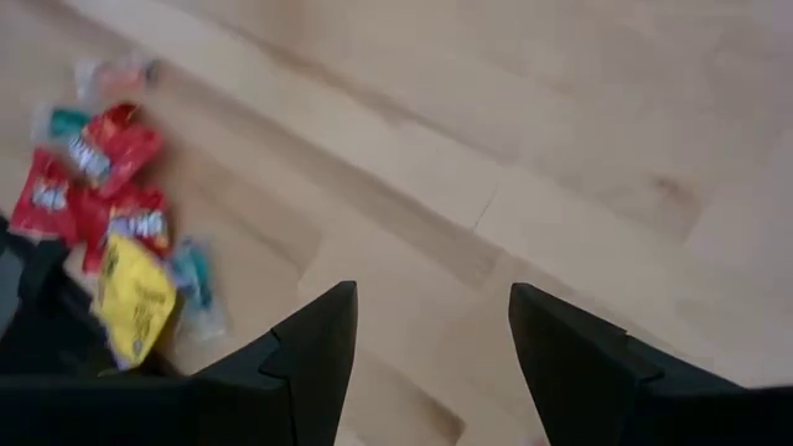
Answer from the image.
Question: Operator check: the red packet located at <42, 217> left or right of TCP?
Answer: left

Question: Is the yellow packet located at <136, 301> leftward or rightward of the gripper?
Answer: left

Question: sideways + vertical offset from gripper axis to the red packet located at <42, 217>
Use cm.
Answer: 29.1 left, 4.8 down

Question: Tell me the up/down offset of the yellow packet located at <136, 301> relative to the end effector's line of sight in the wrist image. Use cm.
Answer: 8.3 down

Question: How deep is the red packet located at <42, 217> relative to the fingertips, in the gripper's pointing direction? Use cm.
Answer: 20.0

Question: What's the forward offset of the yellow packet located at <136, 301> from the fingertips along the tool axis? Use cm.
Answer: 13.2

